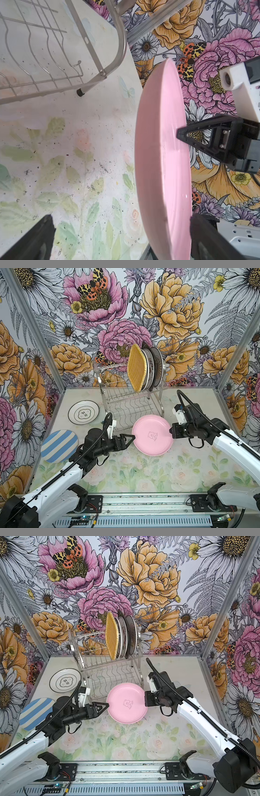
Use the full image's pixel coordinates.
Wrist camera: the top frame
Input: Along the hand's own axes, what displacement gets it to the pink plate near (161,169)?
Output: 2.7 cm right, 1.9 cm up and 2.5 cm forward
